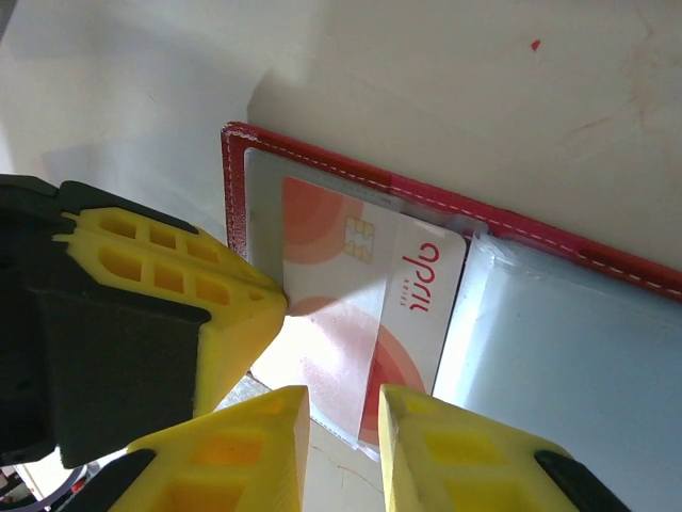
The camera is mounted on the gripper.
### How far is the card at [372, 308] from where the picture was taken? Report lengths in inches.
4.5 inches.

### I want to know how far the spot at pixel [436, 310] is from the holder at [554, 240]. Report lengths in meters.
0.032 meters.

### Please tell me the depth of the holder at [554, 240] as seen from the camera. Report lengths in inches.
3.2 inches.

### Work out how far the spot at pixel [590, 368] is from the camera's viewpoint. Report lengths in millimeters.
79 millimeters.

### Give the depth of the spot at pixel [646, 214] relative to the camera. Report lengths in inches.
2.8 inches.

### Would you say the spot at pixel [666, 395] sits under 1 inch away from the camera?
No.

